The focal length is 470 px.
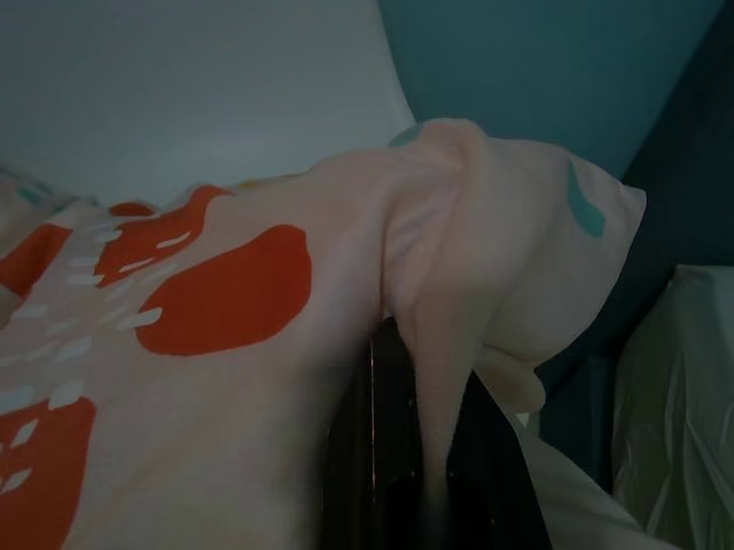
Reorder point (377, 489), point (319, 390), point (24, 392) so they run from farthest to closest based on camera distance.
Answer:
1. point (24, 392)
2. point (319, 390)
3. point (377, 489)

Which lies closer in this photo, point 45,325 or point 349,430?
point 349,430

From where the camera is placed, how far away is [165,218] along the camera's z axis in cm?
17.0

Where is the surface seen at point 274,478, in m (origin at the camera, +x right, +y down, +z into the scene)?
(-0.015, 0.035, 0.077)

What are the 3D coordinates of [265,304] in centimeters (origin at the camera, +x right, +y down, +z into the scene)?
(-2.3, 0.8, 10.6)

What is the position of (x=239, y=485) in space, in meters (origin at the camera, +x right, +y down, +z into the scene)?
(-0.021, 0.036, 0.077)

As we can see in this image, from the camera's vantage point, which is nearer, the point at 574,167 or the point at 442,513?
the point at 442,513

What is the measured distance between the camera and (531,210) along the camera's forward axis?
0.105 metres

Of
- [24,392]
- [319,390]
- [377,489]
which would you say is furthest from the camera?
[24,392]

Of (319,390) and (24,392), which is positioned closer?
(319,390)

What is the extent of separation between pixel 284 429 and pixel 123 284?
0.098 m

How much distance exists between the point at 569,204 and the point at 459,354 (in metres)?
0.068

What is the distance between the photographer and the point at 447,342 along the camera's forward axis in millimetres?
79

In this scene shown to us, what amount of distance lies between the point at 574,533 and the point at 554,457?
15 millimetres

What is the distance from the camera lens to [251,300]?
10.9cm

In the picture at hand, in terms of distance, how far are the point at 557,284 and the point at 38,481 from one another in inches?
5.02

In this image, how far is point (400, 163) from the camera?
12.2 centimetres

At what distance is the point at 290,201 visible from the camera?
0.436 ft

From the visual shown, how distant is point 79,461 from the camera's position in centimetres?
9.7

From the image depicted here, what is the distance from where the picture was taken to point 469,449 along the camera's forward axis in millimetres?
70

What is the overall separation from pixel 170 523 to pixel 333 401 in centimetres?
3.3

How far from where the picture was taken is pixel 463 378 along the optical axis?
7.6 cm
